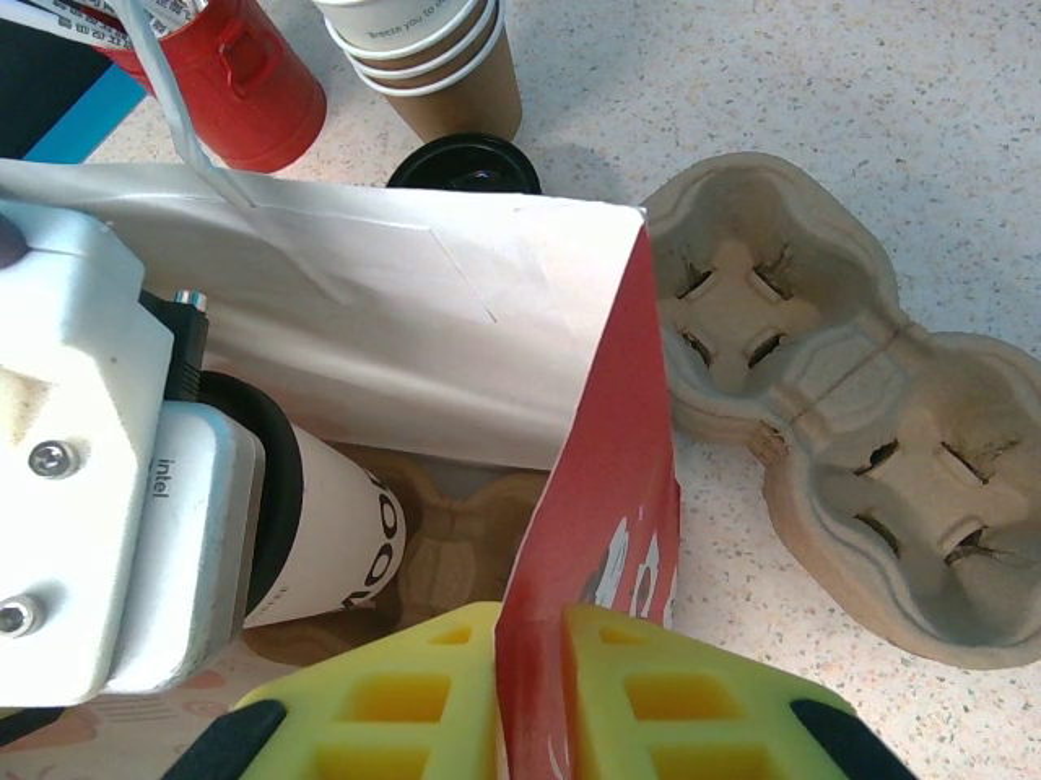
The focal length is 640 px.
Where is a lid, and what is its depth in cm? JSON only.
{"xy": [467, 161], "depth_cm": 35.8}
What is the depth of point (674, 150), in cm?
38.3
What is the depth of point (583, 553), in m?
0.101
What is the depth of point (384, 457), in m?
0.312
